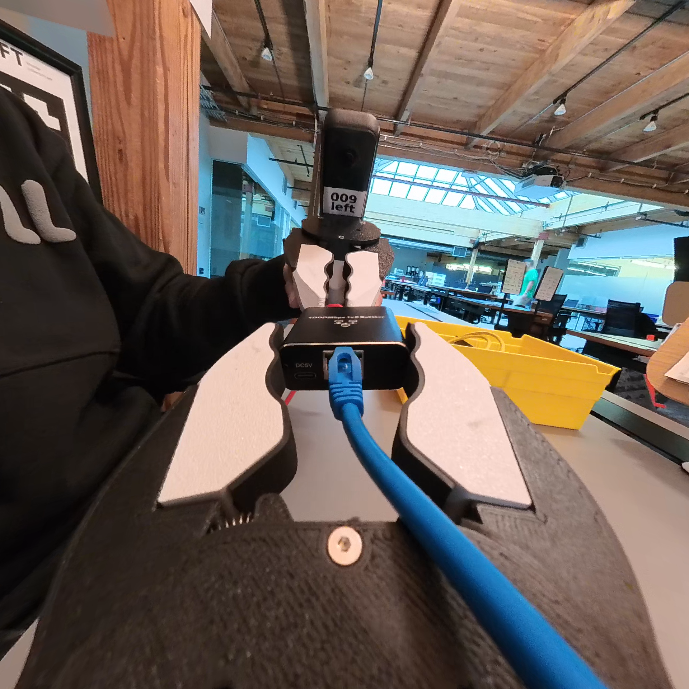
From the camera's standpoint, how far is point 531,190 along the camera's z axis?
15.700ft

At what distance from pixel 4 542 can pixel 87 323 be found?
0.168 m

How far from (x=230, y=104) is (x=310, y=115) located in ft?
4.023

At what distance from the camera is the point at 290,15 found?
3108mm

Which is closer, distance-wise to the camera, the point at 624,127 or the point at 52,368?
the point at 52,368

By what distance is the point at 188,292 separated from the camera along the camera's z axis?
1.191 ft

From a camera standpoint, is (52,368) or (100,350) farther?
(100,350)

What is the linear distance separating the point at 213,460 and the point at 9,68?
0.809 metres

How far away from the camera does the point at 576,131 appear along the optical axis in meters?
4.135

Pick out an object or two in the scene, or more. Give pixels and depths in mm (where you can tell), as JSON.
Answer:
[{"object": "blue cord", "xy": [410, 484]}, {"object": "yellow bin", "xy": [522, 373], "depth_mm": 388}]

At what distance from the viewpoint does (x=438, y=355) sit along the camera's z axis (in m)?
0.105

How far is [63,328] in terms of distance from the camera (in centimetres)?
24.1

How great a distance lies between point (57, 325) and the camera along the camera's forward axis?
23.7 centimetres

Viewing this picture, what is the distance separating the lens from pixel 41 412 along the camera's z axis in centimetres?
20.2

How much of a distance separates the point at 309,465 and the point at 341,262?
0.613ft

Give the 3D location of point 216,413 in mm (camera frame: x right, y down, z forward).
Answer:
(-36, 19, 81)

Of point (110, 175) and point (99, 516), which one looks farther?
point (110, 175)

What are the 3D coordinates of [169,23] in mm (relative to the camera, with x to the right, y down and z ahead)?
(-395, -722, 651)
